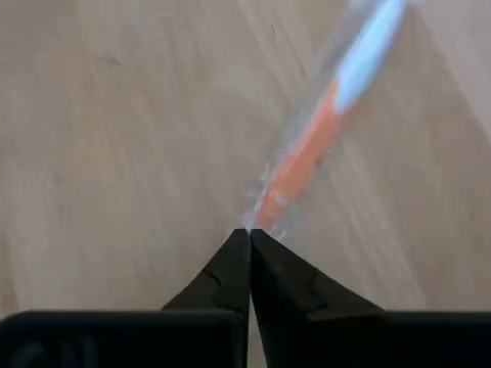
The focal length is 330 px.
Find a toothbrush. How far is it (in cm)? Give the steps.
Pixel: (357, 70)
Edges: (317, 106), (341, 121)
Size in the image = sqrt((341 - 317)^2 + (121 - 106)^2) = 28 px
Actual size: about 1.1 cm
Distance from the camera = focal length * actual size / size in the image = 330 * 1.1 / 28 = 13.0 cm
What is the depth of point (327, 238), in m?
0.12
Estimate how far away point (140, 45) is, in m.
0.14
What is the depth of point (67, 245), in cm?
12.4
